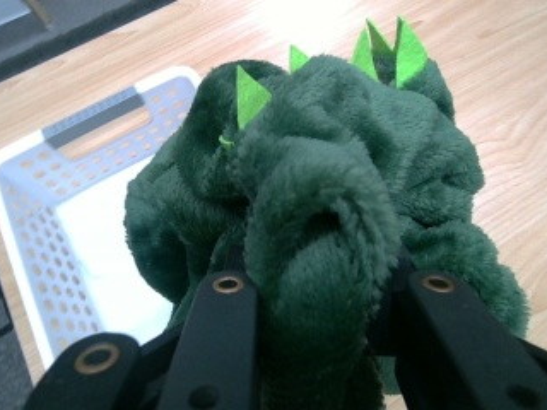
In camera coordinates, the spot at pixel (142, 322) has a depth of 29.6 cm.
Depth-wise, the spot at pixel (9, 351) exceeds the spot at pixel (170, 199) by 73.9 cm.
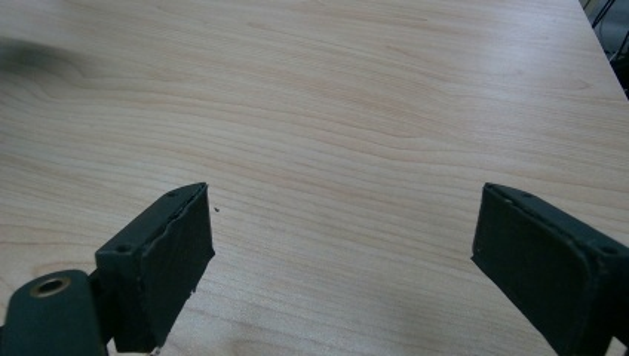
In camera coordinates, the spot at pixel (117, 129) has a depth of 18.3 cm.
